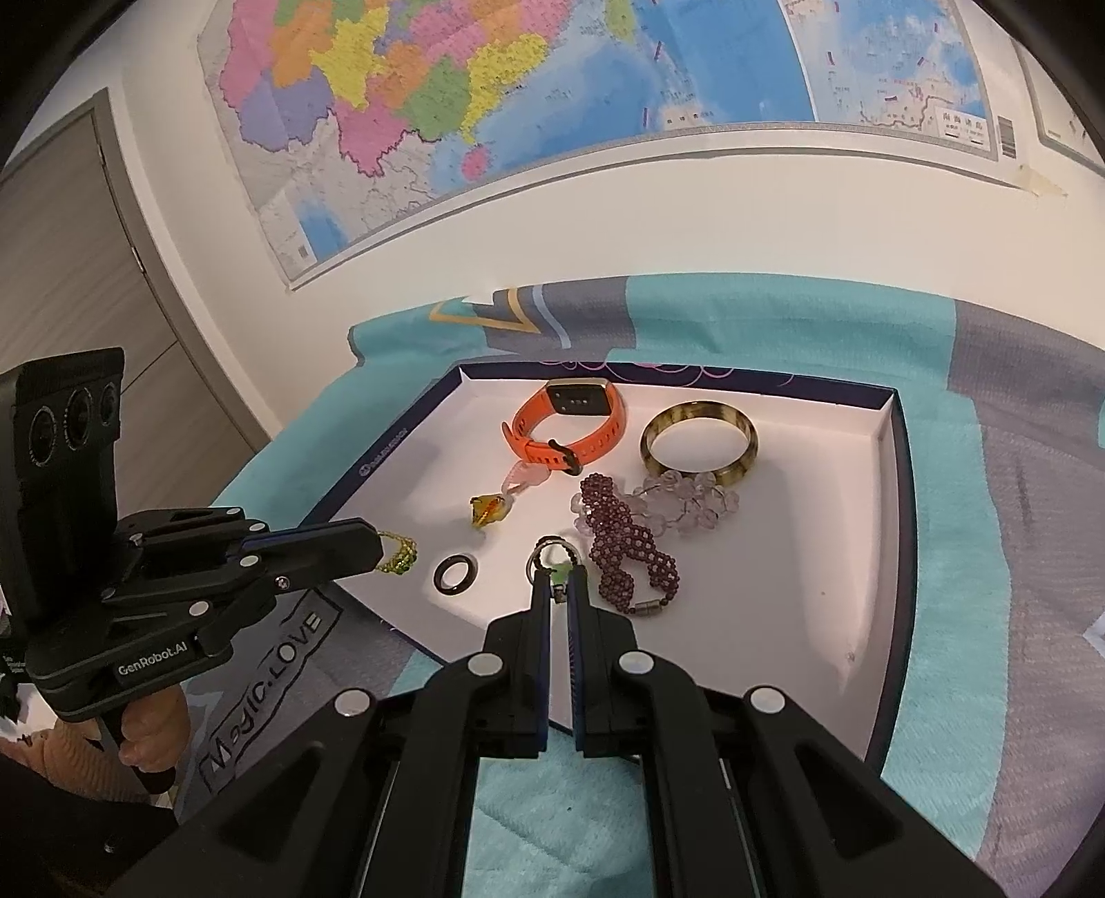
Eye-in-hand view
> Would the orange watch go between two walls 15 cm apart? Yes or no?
Yes
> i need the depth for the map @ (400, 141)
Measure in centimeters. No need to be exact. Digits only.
30
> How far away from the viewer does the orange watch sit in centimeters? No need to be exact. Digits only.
25
